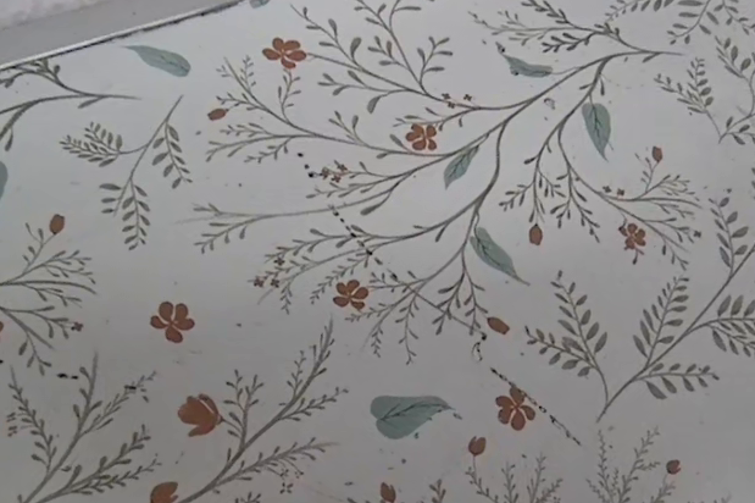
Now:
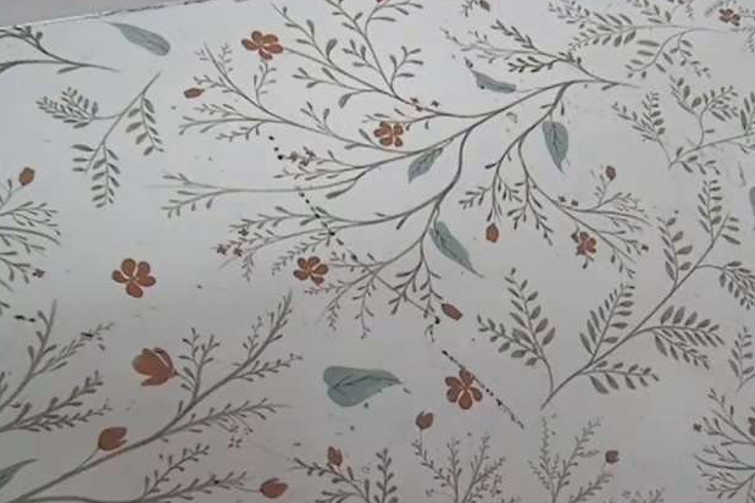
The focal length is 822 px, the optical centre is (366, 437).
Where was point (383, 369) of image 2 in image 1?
[431, 394]
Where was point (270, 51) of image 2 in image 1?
[292, 59]
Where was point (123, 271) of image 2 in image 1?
[161, 316]
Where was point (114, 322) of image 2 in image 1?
[156, 372]
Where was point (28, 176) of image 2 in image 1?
[58, 223]
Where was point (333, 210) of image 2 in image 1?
[369, 227]
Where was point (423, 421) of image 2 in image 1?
[476, 447]
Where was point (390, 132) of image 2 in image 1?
[423, 134]
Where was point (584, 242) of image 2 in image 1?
[633, 234]
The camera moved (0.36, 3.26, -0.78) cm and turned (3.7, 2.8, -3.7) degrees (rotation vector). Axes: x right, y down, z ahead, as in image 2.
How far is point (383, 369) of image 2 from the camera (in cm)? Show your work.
Match in image 1: (431, 394)
Lens distortion: small
With the camera's turn undone = (431, 394) rotated by (-3.7, -2.8, 3.7) degrees = (392, 450)
Shift in y = 450 − 369 = 81 px
Pixels from centre = 450 − 437 = 13 px
Depth = (focal length × move down − pixels from centre × move ahead) / shift = (822 × 3.26 − 13 × (-0.78)) / 81 = (2679.72 − (-10.14)) / 81 = 2689.86 / 81 = 33.2 cm
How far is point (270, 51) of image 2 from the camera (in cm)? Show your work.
Match in image 1: (292, 59)
Lens distortion: small, but non-square pixels can throw off triangulation
Depth by eye ≈ 39.5 cm
